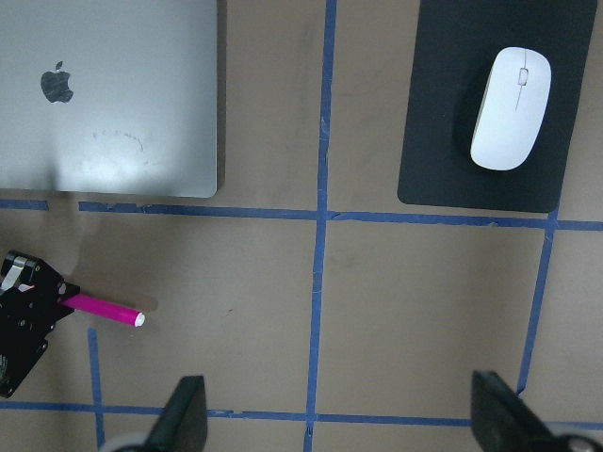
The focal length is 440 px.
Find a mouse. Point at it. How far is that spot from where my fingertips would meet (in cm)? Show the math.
Where the fingertips would meet: pixel (336, 386), depth ≈ 16.0 cm
Mouse: pixel (510, 107), depth ≈ 40.2 cm
Forward = object depth − fingertip depth = 40.2 − 16.0 = 24.2 cm
Right of the fingertips ≈ 17.7 cm
Down from the fingertips ≈ -16.7 cm
Straight-line distance = √(forward² + right² + down²) = √(24.2² + 17.7² + (-16.7)²) = 34.3 cm
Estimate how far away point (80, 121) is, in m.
0.421
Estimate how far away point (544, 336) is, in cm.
48.2
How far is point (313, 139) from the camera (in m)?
0.432
